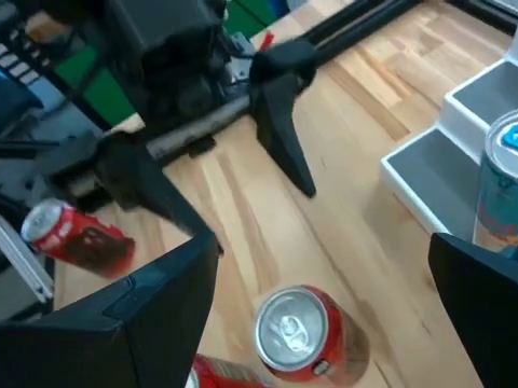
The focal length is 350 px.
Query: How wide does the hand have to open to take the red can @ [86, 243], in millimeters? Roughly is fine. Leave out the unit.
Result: 60
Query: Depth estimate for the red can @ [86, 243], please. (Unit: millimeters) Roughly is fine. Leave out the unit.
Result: 417
